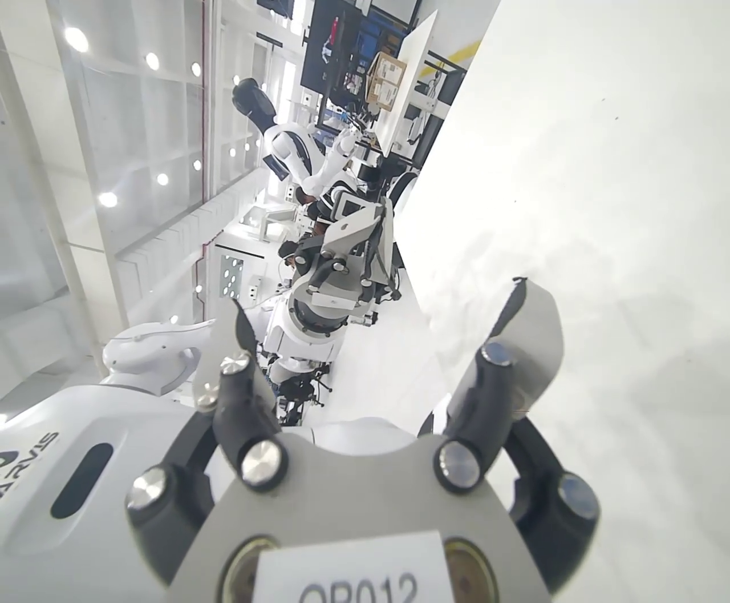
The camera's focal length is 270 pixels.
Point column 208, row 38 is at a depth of 4.38 m.
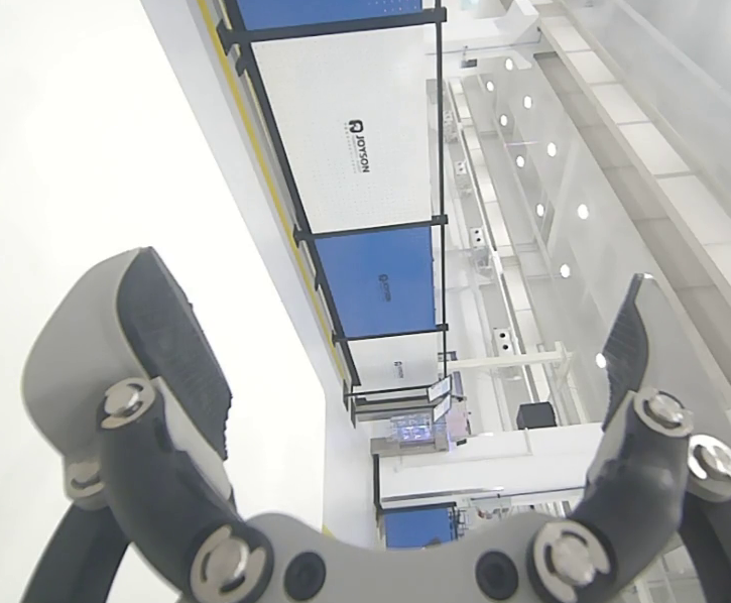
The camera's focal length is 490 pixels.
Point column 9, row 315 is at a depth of 0.26 m.
